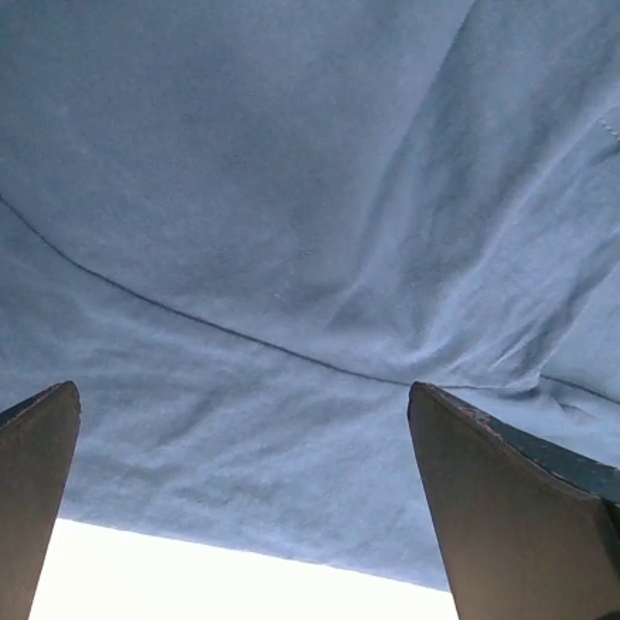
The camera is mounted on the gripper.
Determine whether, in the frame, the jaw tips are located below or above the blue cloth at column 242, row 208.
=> Below.
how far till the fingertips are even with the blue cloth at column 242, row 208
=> Approx. 0.042m.
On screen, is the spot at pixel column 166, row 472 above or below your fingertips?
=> Below.
